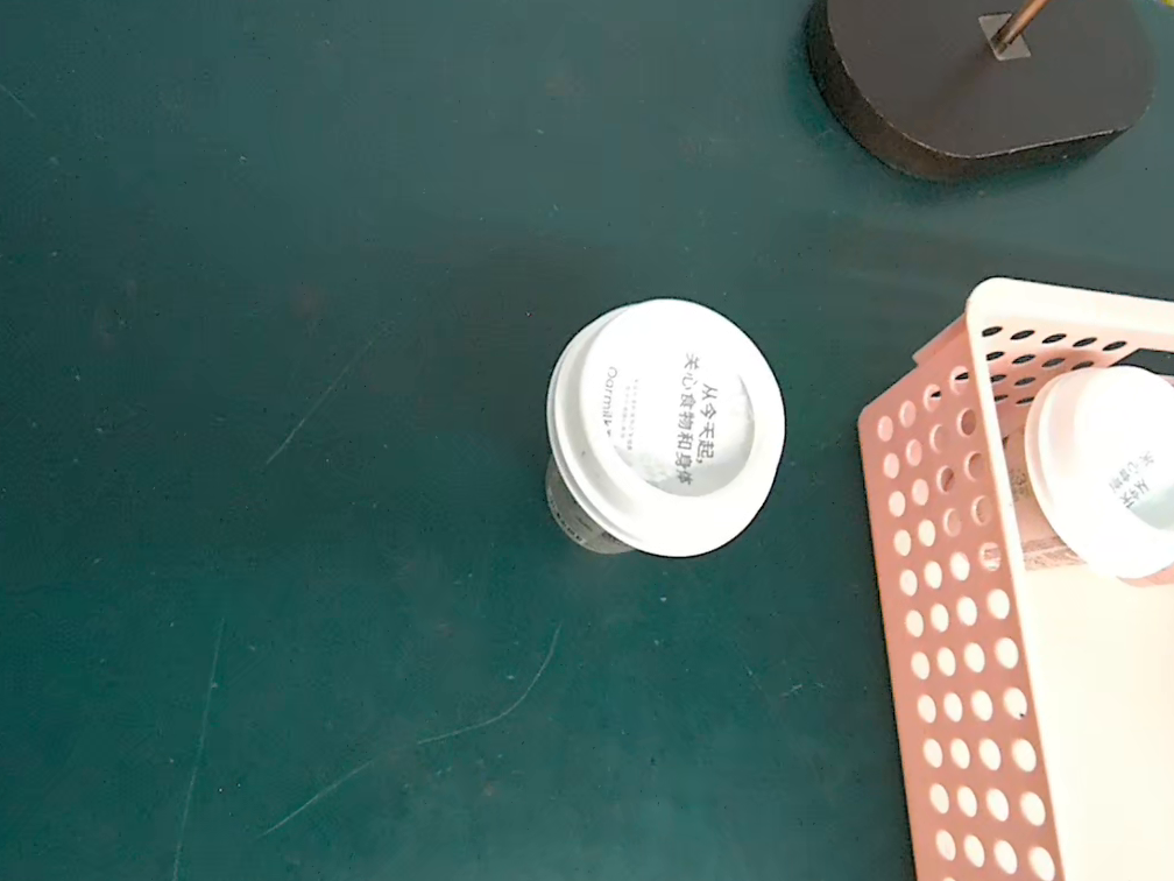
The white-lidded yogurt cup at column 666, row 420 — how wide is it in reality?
about 2.8 inches
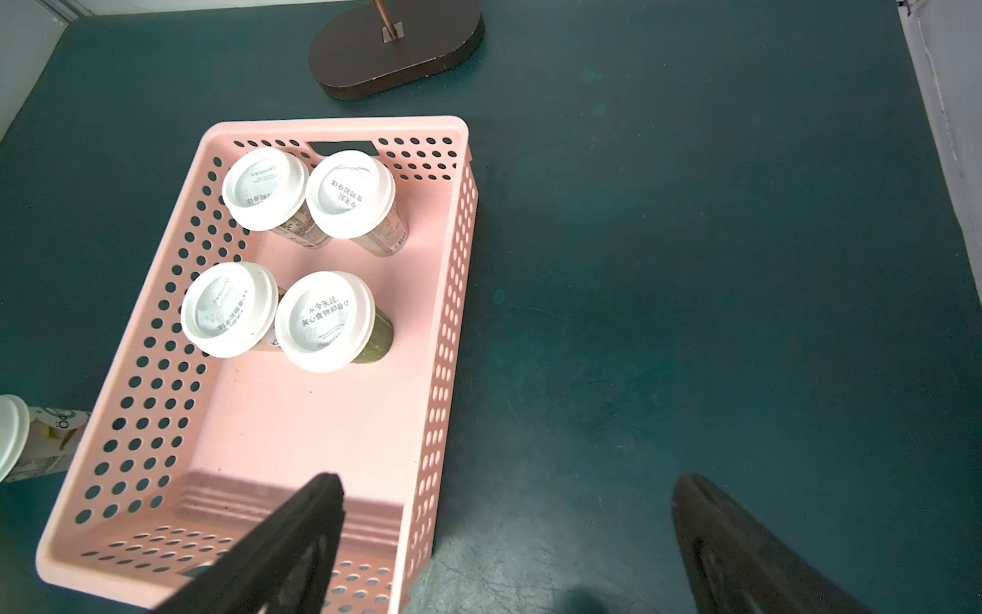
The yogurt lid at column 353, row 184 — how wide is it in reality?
about 2.9 inches
